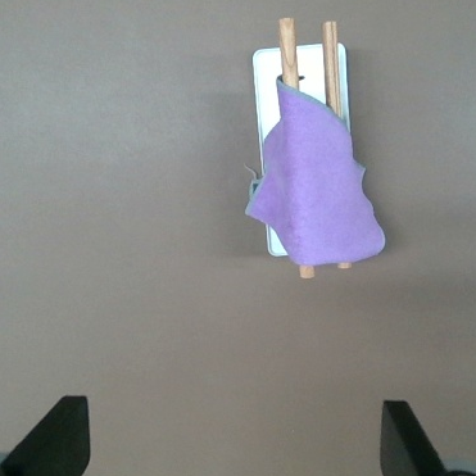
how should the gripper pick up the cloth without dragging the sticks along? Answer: Pinch a loose edge of the cloth and lift it slowly so the sticks underneath stay put.
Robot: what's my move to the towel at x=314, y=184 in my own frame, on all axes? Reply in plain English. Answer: The gripper-frame move from the fingertips to the towel at x=314, y=184 is 53 millimetres to the right, 88 millimetres up and 307 millimetres forward.
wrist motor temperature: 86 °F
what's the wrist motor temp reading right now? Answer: 86 °F
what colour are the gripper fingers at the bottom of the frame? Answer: The gripper fingers are black.
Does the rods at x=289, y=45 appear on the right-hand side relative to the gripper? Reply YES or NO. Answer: YES.
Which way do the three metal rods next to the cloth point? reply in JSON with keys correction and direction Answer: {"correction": "there are two rods and they look wooden, not three metal ones", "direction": "roughly vertical in the image"}
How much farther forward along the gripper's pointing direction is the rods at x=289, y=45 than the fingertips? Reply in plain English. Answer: In the gripper's forward direction, the gap from the tips to the rods at x=289, y=45 measures 299 millimetres.
